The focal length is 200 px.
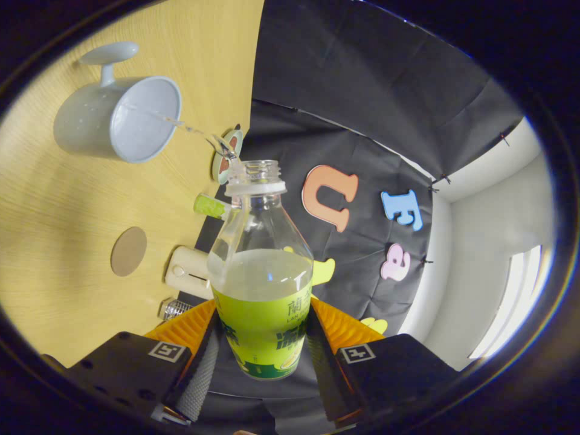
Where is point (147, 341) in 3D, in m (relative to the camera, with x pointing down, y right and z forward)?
(0.072, -0.069, 0.056)

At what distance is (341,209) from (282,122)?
579 mm

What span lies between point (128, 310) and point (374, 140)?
1.389m

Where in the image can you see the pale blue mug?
(117, 121)

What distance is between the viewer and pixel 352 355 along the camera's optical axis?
6.4cm

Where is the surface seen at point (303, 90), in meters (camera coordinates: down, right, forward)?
(-0.722, 0.092, 0.769)

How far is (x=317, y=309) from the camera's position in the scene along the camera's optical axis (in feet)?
0.400

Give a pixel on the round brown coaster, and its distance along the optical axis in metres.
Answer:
(128,251), 0.277 metres

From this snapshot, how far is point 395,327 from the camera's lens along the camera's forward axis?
911mm

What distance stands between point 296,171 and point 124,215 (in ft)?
2.398

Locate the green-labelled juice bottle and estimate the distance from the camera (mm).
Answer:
(262,290), 94 mm

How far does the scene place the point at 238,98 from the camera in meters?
0.561

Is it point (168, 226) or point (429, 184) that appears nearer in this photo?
point (168, 226)

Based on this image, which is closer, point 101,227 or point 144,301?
point 101,227

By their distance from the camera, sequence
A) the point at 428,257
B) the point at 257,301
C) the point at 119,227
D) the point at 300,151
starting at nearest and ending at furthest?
the point at 257,301, the point at 119,227, the point at 300,151, the point at 428,257

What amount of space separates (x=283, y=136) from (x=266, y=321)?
0.938 m

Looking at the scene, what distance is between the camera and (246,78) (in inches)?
20.30

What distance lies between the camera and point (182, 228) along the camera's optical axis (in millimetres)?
533

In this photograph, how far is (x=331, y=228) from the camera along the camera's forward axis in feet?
2.957

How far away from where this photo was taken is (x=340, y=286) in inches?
34.31
